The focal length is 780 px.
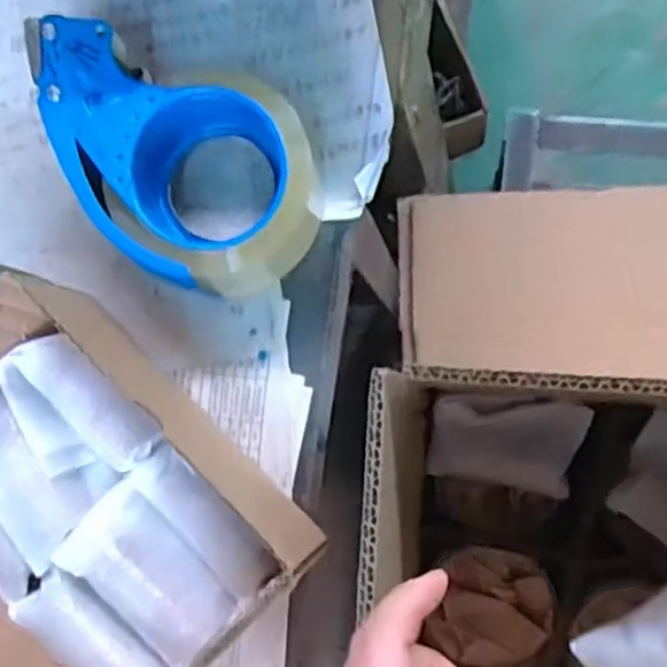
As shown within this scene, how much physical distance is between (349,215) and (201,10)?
0.489 ft

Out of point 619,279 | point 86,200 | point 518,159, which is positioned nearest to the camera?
point 86,200

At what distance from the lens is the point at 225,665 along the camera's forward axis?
42.0 centimetres

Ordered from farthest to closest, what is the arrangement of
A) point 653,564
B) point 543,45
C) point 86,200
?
point 543,45, point 653,564, point 86,200

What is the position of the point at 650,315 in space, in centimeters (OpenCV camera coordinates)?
(25.8, -1.5, 62.9)

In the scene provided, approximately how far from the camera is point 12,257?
1.510ft

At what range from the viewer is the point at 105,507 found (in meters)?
0.409

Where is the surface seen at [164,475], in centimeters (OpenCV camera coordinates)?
(-8.8, 7.5, 40.9)

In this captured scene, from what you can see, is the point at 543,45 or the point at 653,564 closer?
the point at 653,564

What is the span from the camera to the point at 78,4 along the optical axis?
1.571ft

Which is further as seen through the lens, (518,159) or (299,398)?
(518,159)

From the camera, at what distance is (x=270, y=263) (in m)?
0.431

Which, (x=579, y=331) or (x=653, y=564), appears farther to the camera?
(x=579, y=331)

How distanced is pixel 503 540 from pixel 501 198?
28.2 centimetres

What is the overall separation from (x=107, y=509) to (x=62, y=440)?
0.046 meters

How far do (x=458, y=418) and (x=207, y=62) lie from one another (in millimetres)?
261

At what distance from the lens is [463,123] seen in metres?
0.931

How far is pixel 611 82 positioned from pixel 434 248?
2.307 ft

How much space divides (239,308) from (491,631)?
0.925 ft

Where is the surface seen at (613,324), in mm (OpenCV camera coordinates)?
(230, -7, 636)

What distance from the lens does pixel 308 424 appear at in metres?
0.428

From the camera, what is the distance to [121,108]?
40.1cm

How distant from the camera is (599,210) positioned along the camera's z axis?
0.638 m
